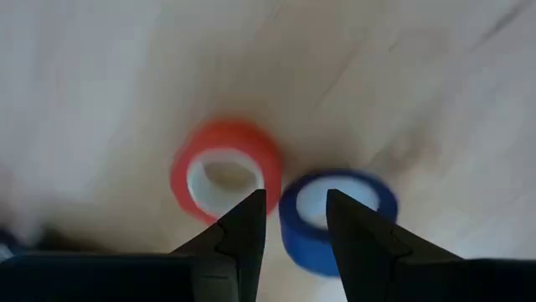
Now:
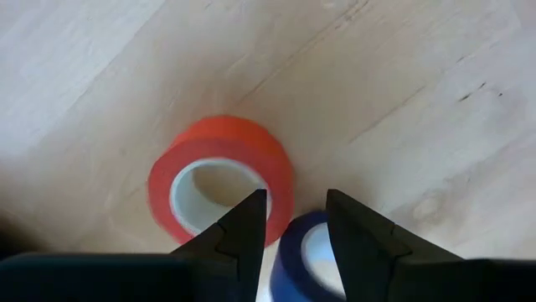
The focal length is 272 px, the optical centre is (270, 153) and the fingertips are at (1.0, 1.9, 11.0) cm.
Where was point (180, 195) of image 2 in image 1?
[196, 187]
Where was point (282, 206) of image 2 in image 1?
[275, 182]
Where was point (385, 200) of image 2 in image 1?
[364, 150]
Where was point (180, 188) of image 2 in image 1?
[195, 181]
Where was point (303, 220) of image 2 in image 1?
[295, 185]
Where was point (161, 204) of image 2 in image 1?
[180, 194]
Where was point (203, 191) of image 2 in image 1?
[213, 180]
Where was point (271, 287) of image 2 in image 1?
[284, 240]
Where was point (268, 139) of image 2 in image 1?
[256, 135]
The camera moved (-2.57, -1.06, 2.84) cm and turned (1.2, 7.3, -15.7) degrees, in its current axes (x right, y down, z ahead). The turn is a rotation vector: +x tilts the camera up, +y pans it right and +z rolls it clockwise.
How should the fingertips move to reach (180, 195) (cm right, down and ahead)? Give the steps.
In image 1: (196, 187)
Lens distortion: small
With the camera's turn undone = (196, 187) rotated by (-1.2, -7.3, 15.7) degrees = (150, 167)
Disparity in x = 150 - 180 = -30 px
Pixels from centre = 150 - 270 = -120 px
Depth = (focal length * move right - pixels from centre * move ahead) / disparity = (272 * (-2.57) - (-120) * 2.84) / (-30) = (-699.04 - (-340.8)) / (-30) = -358.24 / (-30) = 11.9 cm
Right of the camera = (x - centre x) * depth / focal length = (180 - 270) * 11.9 / 272 = -3.9 cm
Down from the camera = (y - centre y) * depth / focal length = (195 - 153) * 11.9 / 272 = 1.8 cm
From the fingertips = (right, down, depth) - fingertips = (-3.9, 1.8, 11.9) - (1.0, 1.9, 11.0) = (-4.9, -0.1, 0.9) cm
Would the fingertips close on that exact spot? maybe
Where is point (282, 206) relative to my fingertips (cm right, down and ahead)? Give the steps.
In image 1: (275, 182)
Lens distortion: small
With the camera's turn undone = (275, 182) rotated by (-1.2, -7.3, 15.7) degrees = (232, 183)
Disparity in x = 232 - 282 = -50 px
Pixels from centre = 232 - 270 = -38 px
Depth = (focal length * move right - pixels from centre * move ahead) / disparity = (272 * (-2.57) - (-38) * 2.84) / (-50) = (-699.04 - (-107.92)) / (-50) = -591.12 / (-50) = 11.8 cm
Right of the camera = (x - centre x) * depth / focal length = (282 - 270) * 11.8 / 272 = 0.5 cm
Down from the camera = (y - centre y) * depth / focal length = (206 - 153) * 11.8 / 272 = 2.3 cm
From the fingertips = (right, down, depth) - fingertips = (0.5, 2.3, 11.8) - (1.0, 1.9, 11.0) = (-0.5, 0.4, 0.8) cm
Would the fingertips close on that exact spot? maybe
